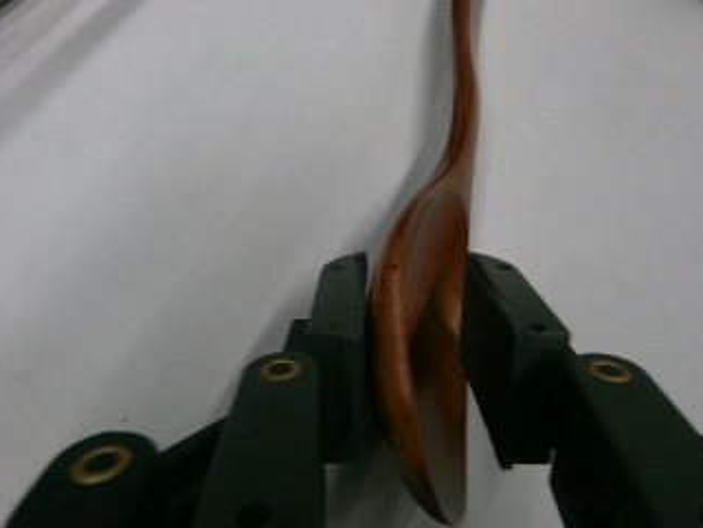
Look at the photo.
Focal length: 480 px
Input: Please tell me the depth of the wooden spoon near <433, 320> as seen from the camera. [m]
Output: The depth is 0.093 m.
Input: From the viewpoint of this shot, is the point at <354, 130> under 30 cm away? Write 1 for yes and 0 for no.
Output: 1
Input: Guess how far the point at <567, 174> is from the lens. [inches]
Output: Its depth is about 5.3 in.
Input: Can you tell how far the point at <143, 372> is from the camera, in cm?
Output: Close to 10.7 cm.
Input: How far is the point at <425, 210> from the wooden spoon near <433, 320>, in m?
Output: They're about 0.023 m apart.
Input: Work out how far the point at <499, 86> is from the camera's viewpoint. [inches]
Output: I'd estimate 5.8 in.
